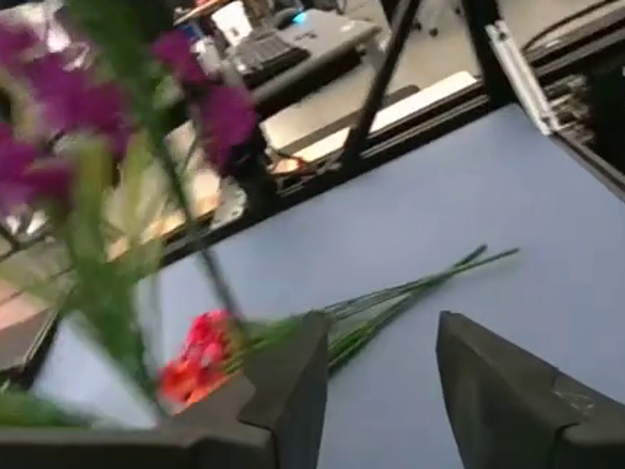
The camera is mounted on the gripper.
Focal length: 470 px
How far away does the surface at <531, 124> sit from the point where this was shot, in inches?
Roughly 21.7 inches from the viewpoint.
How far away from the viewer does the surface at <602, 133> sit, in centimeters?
I'd say 61.7 centimeters.
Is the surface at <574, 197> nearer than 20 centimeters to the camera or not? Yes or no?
no
